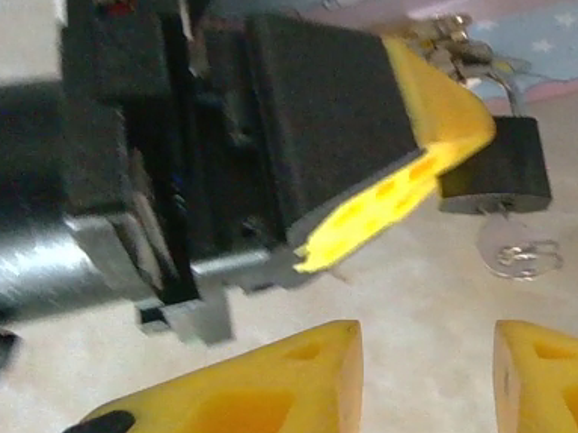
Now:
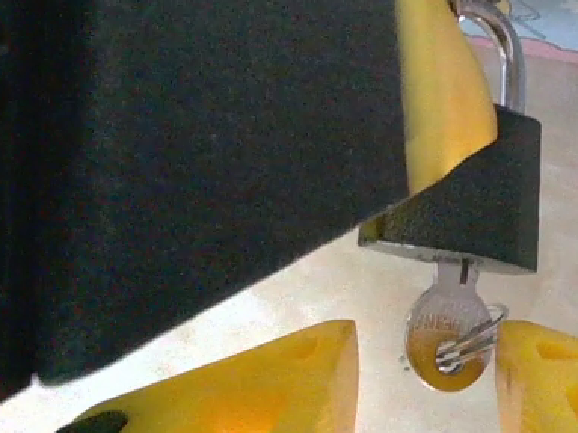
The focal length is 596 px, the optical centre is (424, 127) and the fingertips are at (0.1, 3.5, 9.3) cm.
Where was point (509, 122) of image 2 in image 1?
[507, 123]
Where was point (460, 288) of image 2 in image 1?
[506, 224]
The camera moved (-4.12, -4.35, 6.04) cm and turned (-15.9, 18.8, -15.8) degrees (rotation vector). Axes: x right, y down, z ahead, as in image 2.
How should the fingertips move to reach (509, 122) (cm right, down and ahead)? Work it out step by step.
Same point in image 1: (507, 123)
Lens distortion: small
With the camera's turn undone = (507, 123) rotated by (15.9, -18.8, 15.8) degrees = (332, -51)
Parallax in x = 332 - 509 = -177 px
Pixels from centre = 332 - 424 = -92 px
Depth = (focal length * move right - pixels from centre * move ahead) / parallax = (596 * (-4.12) - (-92) * 6.04) / (-177) = (-2455.52 - (-555.68)) / (-177) = -1899.84 / (-177) = 10.7 cm
Right of the camera = (x - centre x) * depth / focal length = (509 - 424) * 10.7 / 596 = 1.5 cm
Down from the camera = (y - centre y) * depth / focal length = (122 - 127) * 10.7 / 596 = -0.1 cm
Offset = (right, down, depth) - fingertips = (1.5, -0.1, 10.7) - (0.1, 3.5, 9.3) = (1.4, -3.6, 1.4) cm
Would the fingertips close on that exact spot? no
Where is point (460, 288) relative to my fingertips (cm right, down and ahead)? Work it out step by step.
Same point in image 1: (506, 224)
Lens distortion: small
With the camera's turn undone = (506, 224) rotated by (15.9, -18.8, 15.8) degrees = (303, 50)
Parallax in y = 50 - 288 = -238 px
Pixels from centre = 50 - 127 = -77 px
Depth = (focal length * move down - pixels from centre * move ahead) / parallax = (596 * (-4.35) - (-77) * 6.04) / (-238) = (-2592.6 - (-465.08)) / (-238) = -2127.52 / (-238) = 8.9 cm
Right of the camera = (x - centre x) * depth / focal length = (460 - 424) * 8.9 / 596 = 0.5 cm
Down from the camera = (y - centre y) * depth / focal length = (288 - 127) * 8.9 / 596 = 2.4 cm
Offset = (right, down, depth) - fingertips = (0.5, 2.4, 8.9) - (0.1, 3.5, 9.3) = (0.4, -1.1, -0.4) cm
Would the fingertips close on that exact spot? maybe
